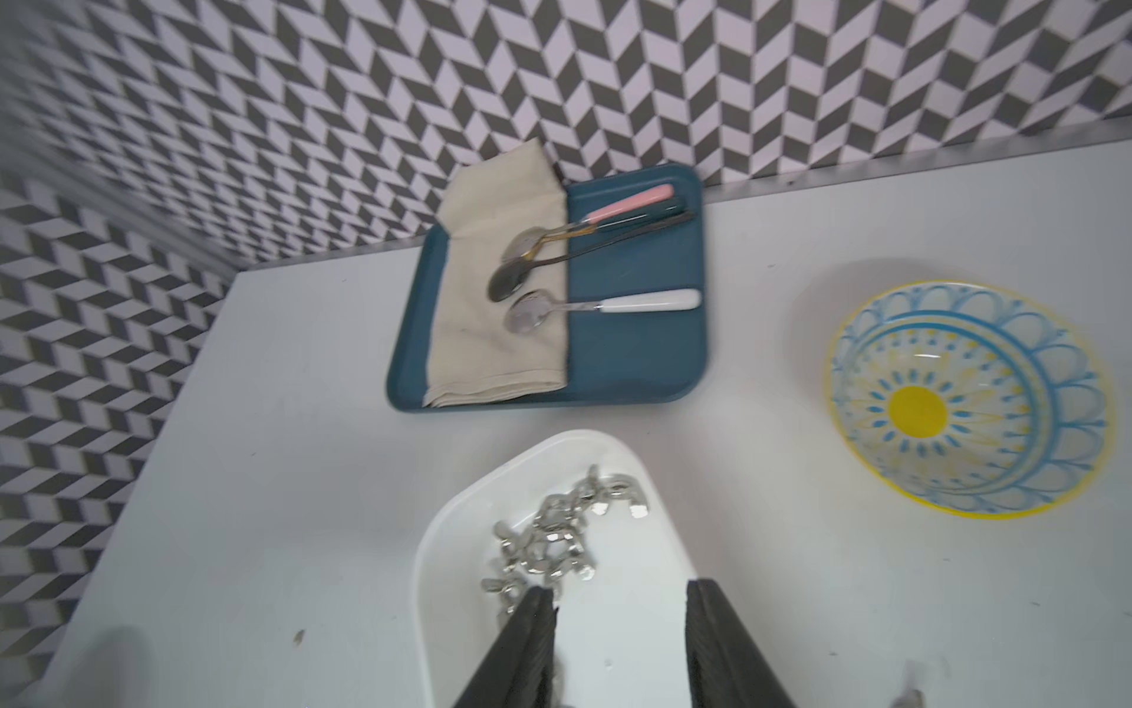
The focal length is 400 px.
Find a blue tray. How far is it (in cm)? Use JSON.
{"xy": [638, 357], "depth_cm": 31.8}
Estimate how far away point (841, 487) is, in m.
0.249
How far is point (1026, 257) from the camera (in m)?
0.270
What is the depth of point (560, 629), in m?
0.263
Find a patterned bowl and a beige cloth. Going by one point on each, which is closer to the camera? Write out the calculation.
Patterned bowl: at (973, 406), depth: about 23.5 cm
Beige cloth: at (504, 195), depth: about 39.0 cm
Depths: 23.5 < 39.0
Closer to the camera: patterned bowl
